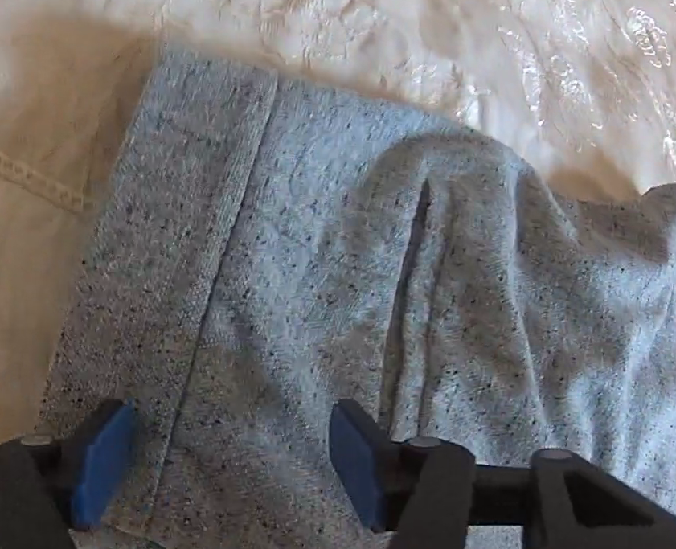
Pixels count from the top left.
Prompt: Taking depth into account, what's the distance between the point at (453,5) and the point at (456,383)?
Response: 192 millimetres.

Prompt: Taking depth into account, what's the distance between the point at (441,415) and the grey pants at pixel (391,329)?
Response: 34 millimetres.

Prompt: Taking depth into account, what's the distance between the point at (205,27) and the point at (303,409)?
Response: 145 millimetres.

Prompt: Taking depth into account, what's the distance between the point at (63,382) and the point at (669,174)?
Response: 366 millimetres.

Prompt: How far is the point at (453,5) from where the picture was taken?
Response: 283 millimetres.

